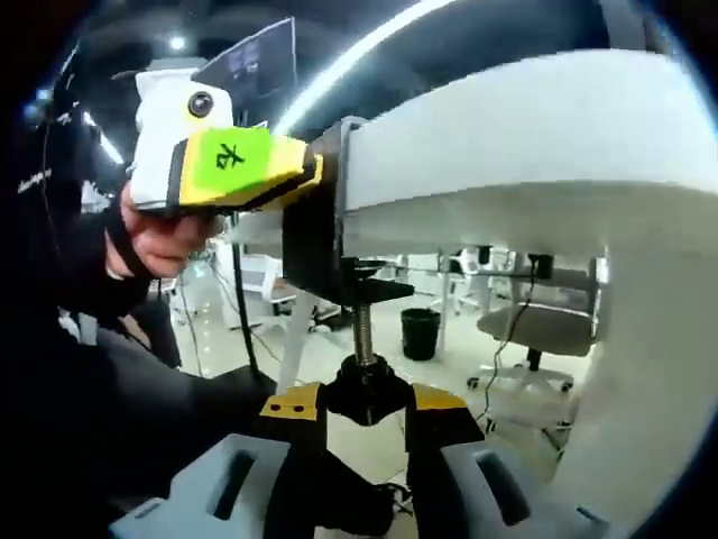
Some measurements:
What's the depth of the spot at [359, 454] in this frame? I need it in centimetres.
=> Roughly 62.9 cm from the viewpoint.
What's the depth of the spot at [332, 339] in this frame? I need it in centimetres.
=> Roughly 161.0 cm from the viewpoint.
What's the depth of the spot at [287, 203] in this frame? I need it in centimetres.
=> Roughly 8.5 cm from the viewpoint.
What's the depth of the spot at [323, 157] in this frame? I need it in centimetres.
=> Roughly 6.5 cm from the viewpoint.
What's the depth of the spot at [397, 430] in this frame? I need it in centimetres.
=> Roughly 75.0 cm from the viewpoint.
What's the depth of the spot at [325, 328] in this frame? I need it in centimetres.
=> Roughly 176.9 cm from the viewpoint.
